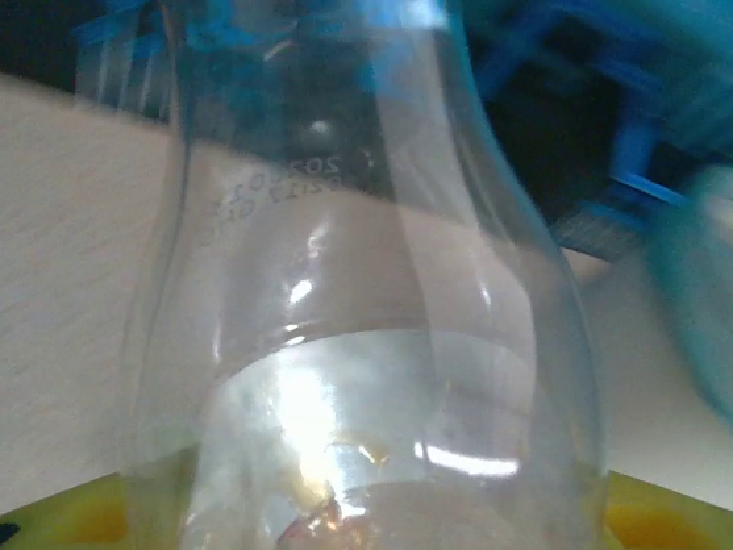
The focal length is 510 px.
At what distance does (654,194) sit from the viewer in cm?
68.8

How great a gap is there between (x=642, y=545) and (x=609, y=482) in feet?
0.040

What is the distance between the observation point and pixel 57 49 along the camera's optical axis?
448 mm

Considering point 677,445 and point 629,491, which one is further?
point 677,445

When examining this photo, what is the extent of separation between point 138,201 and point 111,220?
33 mm

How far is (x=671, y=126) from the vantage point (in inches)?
23.09

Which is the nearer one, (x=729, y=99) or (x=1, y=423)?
(x=1, y=423)

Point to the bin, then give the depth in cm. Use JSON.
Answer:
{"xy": [725, 301], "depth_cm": 28.4}

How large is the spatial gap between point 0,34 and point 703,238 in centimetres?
56.0

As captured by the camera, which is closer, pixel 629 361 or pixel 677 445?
pixel 677 445

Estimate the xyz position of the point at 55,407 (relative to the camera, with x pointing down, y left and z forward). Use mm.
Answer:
(93, 219, 357)

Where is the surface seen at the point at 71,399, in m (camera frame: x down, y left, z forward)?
(0.090, 0.212, 0.364)

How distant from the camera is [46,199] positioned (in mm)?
431

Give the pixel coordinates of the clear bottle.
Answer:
[370,369]

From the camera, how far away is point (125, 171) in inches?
18.95

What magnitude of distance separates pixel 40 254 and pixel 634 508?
0.452m

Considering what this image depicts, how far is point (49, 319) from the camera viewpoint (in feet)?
1.261

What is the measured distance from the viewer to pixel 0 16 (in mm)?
422

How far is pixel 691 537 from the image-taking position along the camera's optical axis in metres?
0.060
